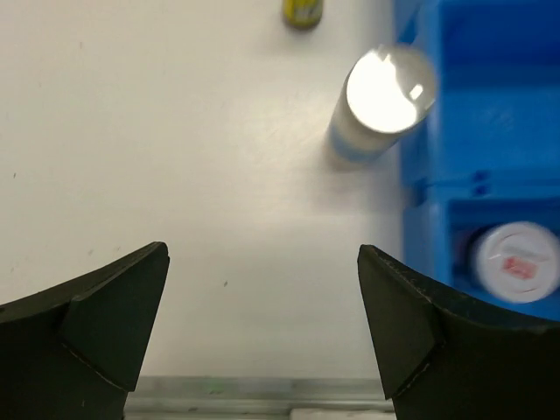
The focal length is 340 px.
Query: Give the range difference of the surface at (86, 228) relative to the surface at (453, 176). (in millimetres)
Result: 126mm.
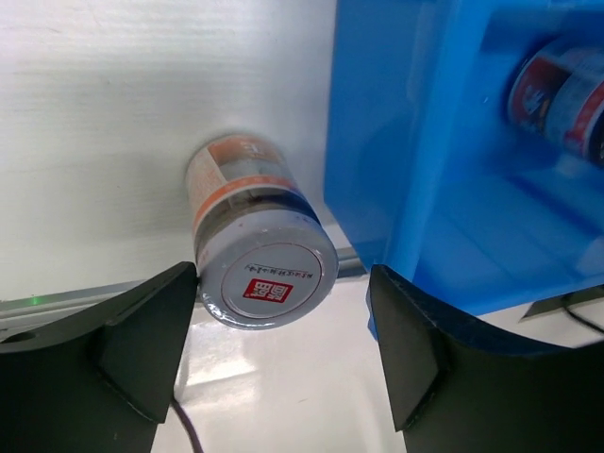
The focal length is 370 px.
Query: Give the range difference of the surface at (274, 343) relative to the surface at (83, 34). (in millimetres)
Result: 175mm.
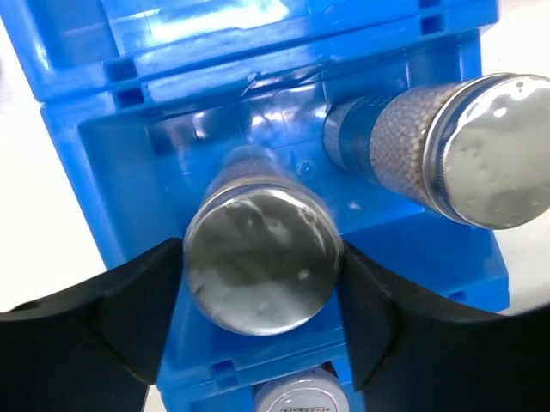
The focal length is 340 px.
Query: Give the range difference of the surface at (218, 118) relative to the surface at (245, 192). (in millimetres)
Result: 133mm.
